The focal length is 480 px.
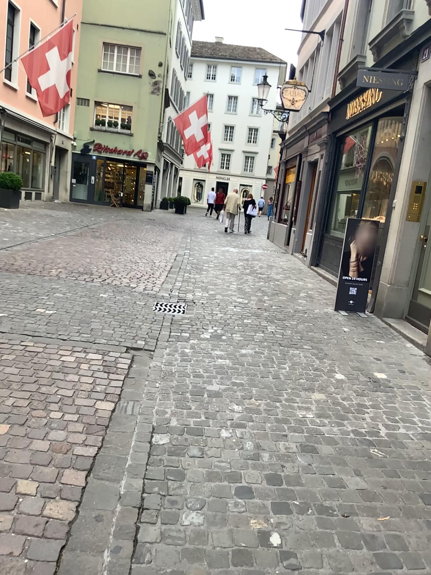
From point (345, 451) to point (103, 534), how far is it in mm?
1439

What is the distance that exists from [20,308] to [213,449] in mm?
2727

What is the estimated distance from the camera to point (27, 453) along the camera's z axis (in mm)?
2291

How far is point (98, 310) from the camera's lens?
4871 millimetres

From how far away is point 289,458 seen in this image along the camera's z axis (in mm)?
2561

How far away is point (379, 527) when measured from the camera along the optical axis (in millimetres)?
2059

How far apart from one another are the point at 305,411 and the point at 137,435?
3.81ft

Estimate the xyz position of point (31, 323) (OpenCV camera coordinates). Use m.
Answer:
(-1.60, 0.37, 4.16)

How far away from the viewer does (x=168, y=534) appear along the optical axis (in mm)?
1898

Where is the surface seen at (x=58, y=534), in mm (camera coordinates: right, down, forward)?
(-594, 962, 1814)

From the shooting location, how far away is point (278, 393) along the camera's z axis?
134 inches

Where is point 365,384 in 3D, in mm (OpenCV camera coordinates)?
(1182, 804, 3732)

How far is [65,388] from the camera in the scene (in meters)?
3.05

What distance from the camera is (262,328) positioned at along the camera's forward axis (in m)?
4.92

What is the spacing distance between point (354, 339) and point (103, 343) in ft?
8.17

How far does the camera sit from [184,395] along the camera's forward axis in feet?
10.5

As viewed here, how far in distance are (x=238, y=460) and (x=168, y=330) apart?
2.22 metres

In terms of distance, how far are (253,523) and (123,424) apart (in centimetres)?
101
